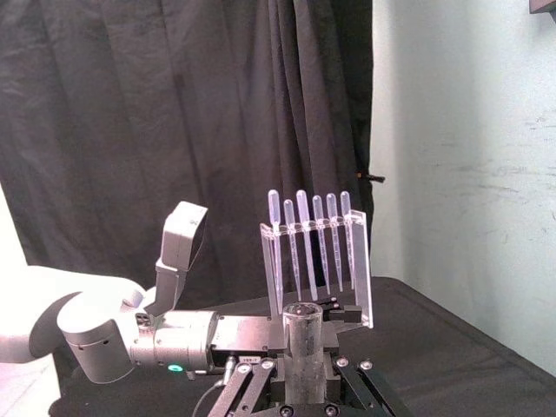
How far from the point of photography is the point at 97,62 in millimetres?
1083

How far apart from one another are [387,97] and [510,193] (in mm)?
573

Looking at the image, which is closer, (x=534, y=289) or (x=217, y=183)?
(x=534, y=289)

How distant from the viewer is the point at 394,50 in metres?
1.07

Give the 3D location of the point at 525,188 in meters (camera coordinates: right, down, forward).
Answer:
(0.495, -0.051, 0.688)

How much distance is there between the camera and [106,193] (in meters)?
1.16

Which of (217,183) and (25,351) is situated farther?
(217,183)

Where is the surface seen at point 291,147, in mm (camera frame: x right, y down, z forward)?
(28, -188, 964)

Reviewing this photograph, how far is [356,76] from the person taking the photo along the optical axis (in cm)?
105.4

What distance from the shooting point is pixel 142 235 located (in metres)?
1.19

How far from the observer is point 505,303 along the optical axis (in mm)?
789

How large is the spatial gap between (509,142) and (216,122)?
31.84 inches

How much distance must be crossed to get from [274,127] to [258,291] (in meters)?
0.57

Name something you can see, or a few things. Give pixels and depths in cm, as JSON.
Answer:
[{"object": "test tube", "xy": [303, 343], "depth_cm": 14.3}]

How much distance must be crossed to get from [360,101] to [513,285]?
0.66m

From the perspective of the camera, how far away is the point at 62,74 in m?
1.09

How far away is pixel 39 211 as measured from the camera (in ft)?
3.87

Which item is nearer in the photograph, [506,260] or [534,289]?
[534,289]
